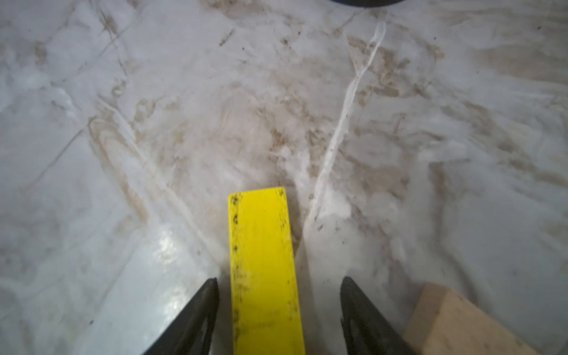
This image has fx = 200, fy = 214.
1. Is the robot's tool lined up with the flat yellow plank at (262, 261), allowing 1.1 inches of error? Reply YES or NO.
YES
